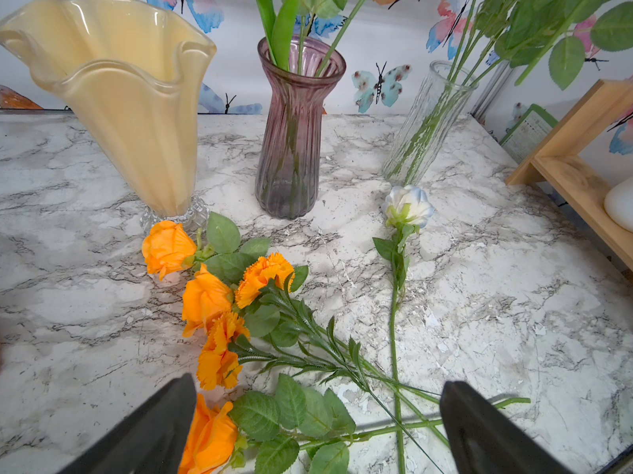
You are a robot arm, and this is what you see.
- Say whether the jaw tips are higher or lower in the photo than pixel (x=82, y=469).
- higher
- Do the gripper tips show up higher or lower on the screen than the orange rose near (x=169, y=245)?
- lower
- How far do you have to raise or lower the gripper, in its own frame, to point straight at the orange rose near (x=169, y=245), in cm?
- 6 centimetres down
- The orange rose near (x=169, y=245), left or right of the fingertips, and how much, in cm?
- 18 centimetres left
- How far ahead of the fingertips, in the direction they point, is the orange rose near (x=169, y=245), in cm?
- 22 centimetres
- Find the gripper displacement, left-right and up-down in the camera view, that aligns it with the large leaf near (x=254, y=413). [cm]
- 6 centimetres left, 17 centimetres down
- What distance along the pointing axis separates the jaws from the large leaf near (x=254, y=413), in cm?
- 10 centimetres
